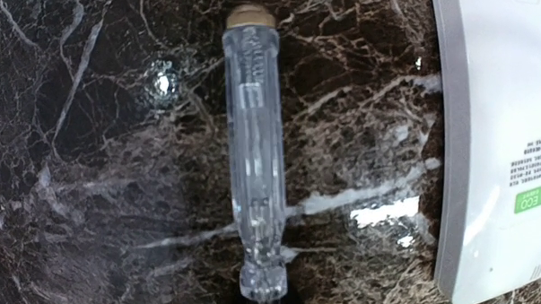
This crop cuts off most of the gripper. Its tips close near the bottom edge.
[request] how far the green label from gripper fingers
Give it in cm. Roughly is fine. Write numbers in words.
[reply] nine centimetres
